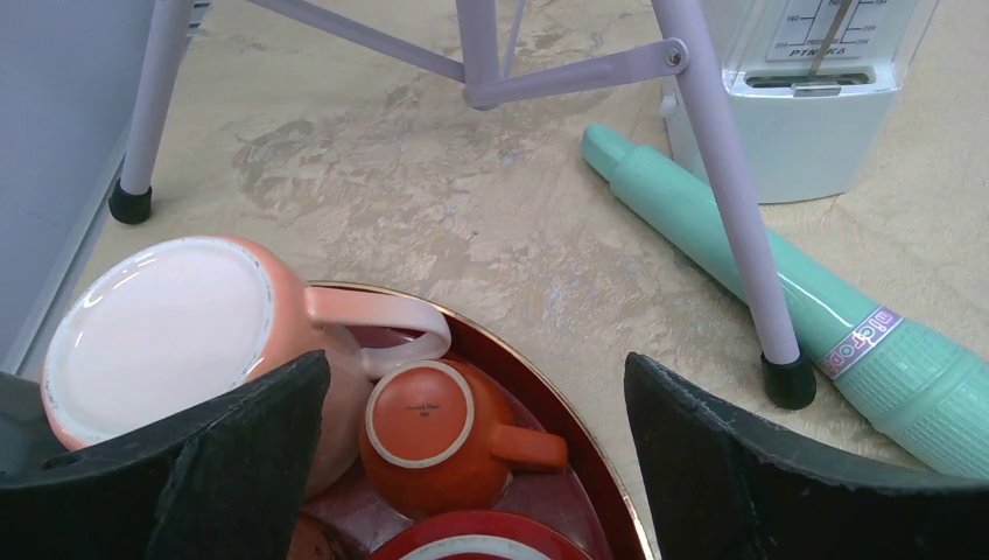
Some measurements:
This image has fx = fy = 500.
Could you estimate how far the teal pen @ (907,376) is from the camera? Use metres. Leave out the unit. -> 0.185
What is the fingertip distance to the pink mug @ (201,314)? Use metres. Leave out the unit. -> 0.087
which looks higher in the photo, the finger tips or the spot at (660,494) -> the finger tips
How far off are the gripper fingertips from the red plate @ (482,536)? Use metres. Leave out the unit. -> 0.045
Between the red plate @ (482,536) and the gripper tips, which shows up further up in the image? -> the gripper tips
